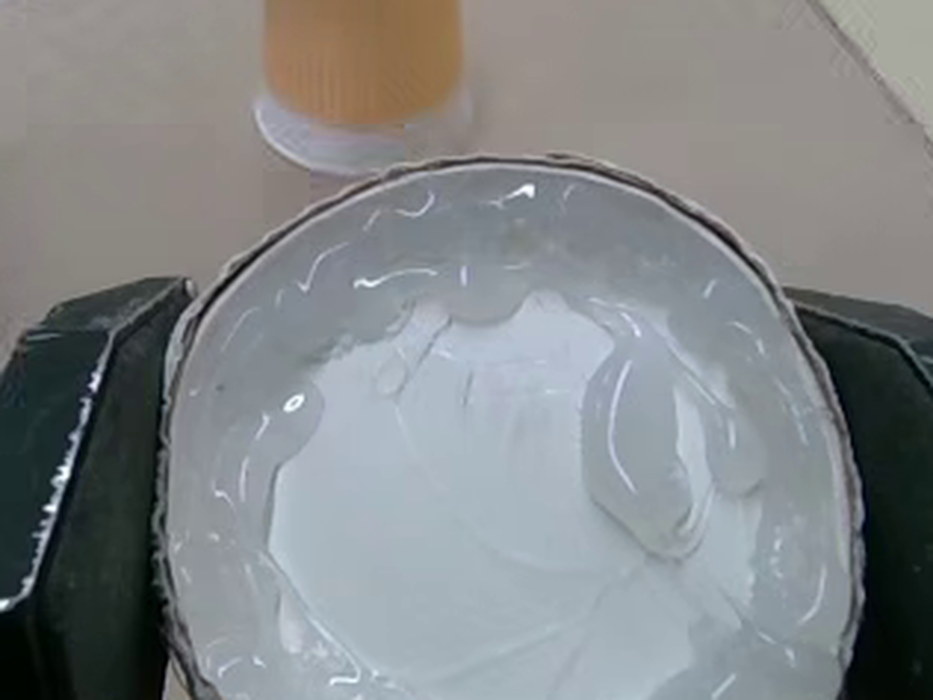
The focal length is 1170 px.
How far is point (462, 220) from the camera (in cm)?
9.8
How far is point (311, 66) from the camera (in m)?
0.369
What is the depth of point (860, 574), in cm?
8.1
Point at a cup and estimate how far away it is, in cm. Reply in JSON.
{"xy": [361, 60], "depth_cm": 36.3}
